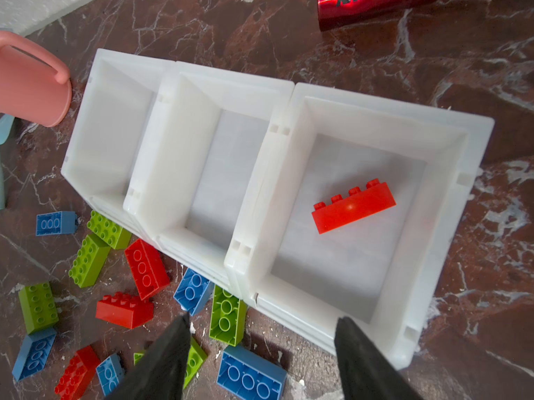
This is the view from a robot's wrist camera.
Input: Moving the end container located at (386, 105) away from the photo's centre by pushing: which side is the pusher on, right or left?
Output: Left.
Input: Which way should the wrist camera pan, right or left, to push the red lego located at (353, 206) out of the image soonest?
Output: Left.
